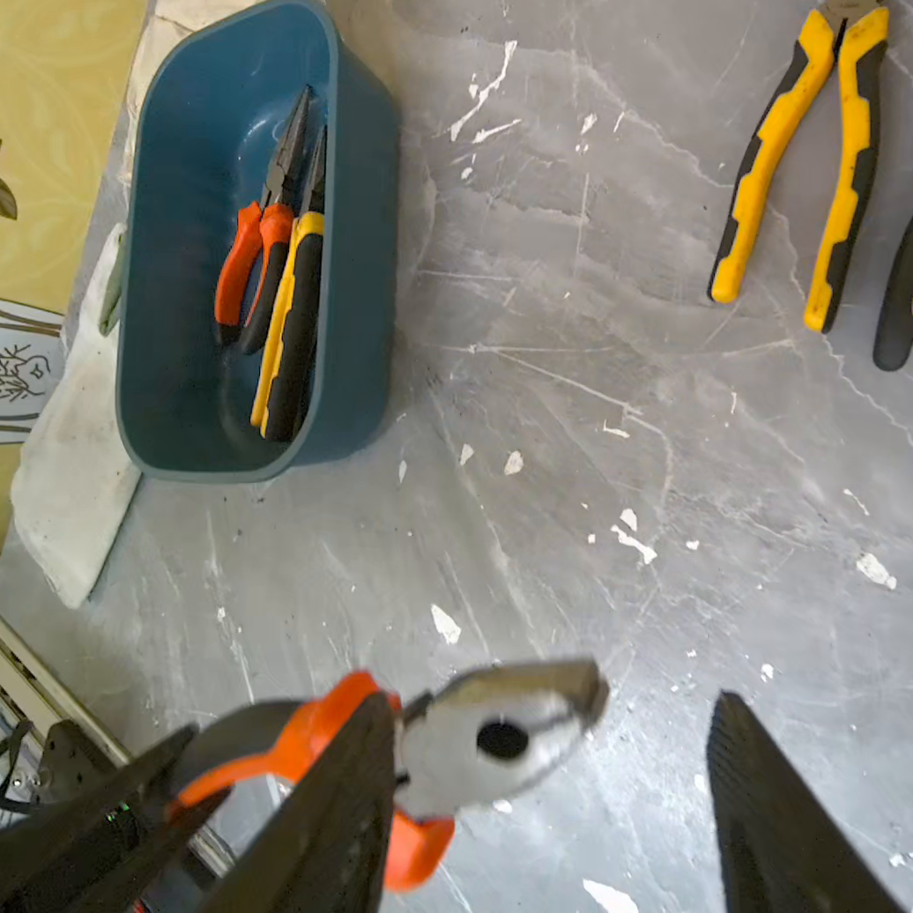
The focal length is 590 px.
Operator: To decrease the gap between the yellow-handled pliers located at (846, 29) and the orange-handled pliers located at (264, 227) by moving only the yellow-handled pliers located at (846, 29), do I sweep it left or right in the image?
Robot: left
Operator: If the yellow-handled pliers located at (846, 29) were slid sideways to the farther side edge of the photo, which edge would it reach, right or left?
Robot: left
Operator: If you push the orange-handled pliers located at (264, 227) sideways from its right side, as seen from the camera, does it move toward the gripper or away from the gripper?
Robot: away from the gripper
